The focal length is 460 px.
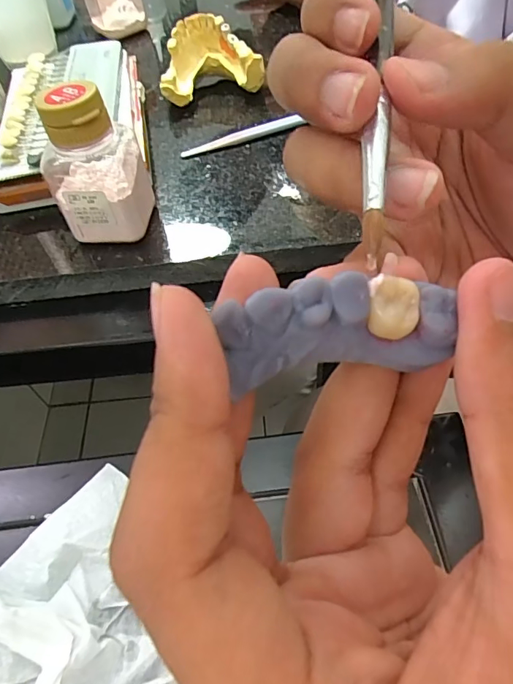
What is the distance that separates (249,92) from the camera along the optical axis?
32.9 centimetres

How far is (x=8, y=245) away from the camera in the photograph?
25.8cm

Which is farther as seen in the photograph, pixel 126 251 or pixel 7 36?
pixel 7 36

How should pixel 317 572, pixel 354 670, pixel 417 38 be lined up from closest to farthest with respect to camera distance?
pixel 354 670 → pixel 317 572 → pixel 417 38

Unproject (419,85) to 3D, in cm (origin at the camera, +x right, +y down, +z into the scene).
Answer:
(3.6, -5.6, 10.1)

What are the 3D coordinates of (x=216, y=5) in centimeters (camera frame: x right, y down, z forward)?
(-4.2, -35.3, 48.5)

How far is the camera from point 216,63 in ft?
1.091

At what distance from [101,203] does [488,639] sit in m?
0.224

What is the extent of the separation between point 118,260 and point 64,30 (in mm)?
333

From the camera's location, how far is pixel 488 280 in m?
0.080

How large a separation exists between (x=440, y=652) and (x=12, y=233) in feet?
0.912

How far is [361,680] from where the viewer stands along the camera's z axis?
68 mm

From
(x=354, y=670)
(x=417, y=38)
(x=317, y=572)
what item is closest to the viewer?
(x=354, y=670)

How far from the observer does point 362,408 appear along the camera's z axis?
0.328 ft

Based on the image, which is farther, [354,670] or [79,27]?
[79,27]

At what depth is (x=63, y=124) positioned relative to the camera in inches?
7.98

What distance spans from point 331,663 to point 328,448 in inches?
1.61

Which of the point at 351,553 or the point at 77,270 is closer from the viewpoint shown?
the point at 351,553

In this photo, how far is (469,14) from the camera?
0.363 m

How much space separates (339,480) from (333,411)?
0.015m

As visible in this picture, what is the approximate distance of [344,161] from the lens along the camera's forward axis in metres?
0.104

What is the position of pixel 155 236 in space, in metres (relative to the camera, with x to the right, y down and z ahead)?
(-0.056, -0.058, 0.255)

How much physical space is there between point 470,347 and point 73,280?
216mm
